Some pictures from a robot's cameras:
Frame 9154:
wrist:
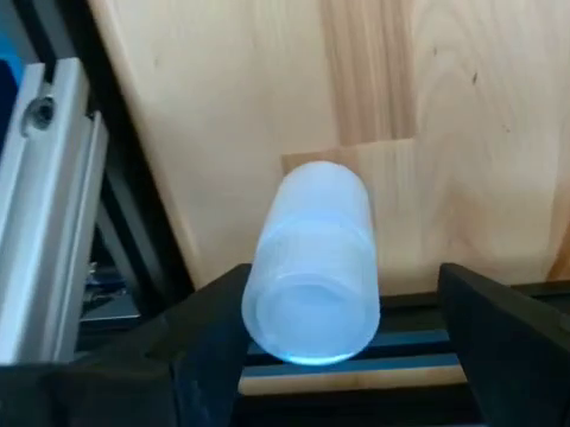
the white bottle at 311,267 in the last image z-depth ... 0.08 m
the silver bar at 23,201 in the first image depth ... 0.11 m
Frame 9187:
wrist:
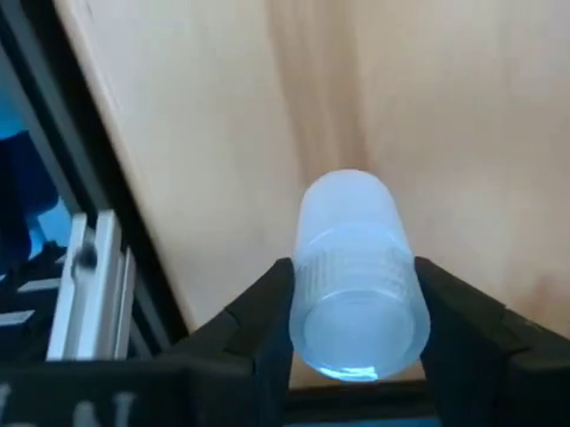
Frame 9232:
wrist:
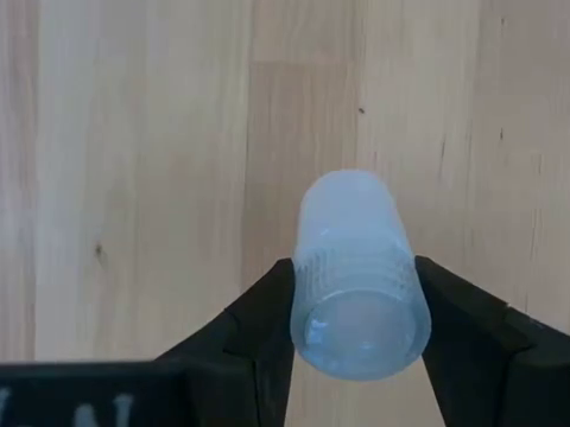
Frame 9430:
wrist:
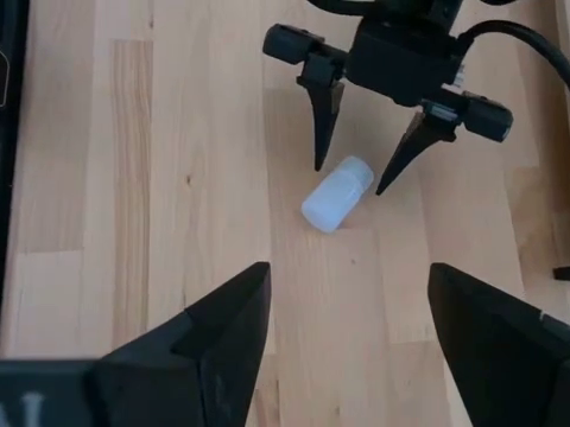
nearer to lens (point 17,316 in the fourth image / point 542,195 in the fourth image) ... point 17,316 in the fourth image
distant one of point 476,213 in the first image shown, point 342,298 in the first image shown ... point 476,213 in the first image shown
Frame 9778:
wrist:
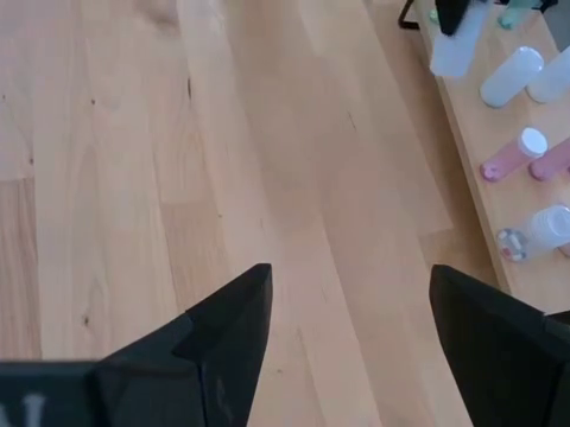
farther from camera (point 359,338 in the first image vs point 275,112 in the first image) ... point 275,112 in the first image
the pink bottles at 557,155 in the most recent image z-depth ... 0.35 m
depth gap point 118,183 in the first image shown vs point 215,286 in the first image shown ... 0.06 m
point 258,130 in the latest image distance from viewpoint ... 0.40 m
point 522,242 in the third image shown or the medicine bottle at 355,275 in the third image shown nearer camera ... the medicine bottle at 355,275 in the third image shown
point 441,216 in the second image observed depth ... 0.14 m
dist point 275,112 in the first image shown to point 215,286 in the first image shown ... 0.07 m
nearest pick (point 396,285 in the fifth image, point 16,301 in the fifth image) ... point 16,301 in the fifth image
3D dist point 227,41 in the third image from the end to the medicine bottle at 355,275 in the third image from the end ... 0.13 m
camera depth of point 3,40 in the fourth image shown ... 0.33 m
